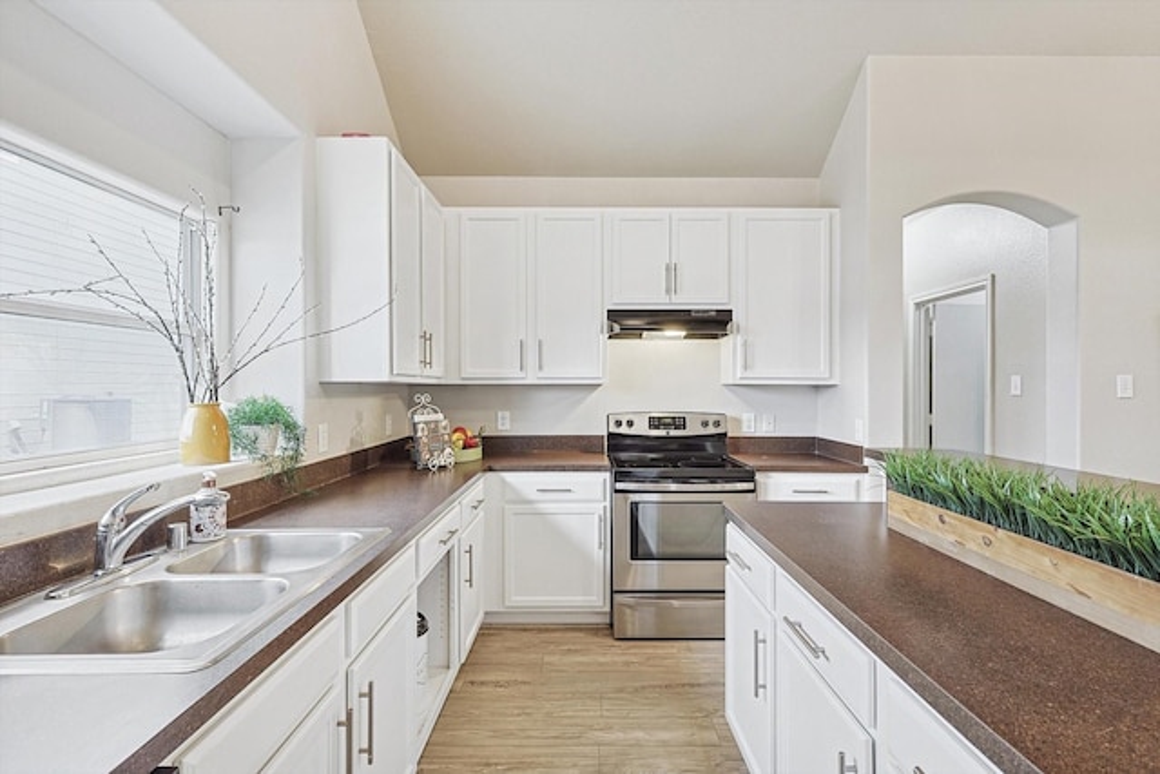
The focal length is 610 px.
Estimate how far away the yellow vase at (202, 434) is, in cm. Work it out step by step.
Edges: (205, 402), (205, 466)
Real size ≈ 19.1 cm
Size in pixels = 466 − 402 = 64 px
Depth = focal length × real size / size in pixels = 610 × 19.1 / 64 = 182.0 cm
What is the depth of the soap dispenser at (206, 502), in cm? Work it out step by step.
Edges: (211, 470), (205, 543)
Real size ≈ 19.3 cm
Size in pixels = √((211 − 205)² + (543 − 470)²) = 73 px
Depth = focal length × real size / size in pixels = 610 × 19.3 / 73 = 161.3 cm
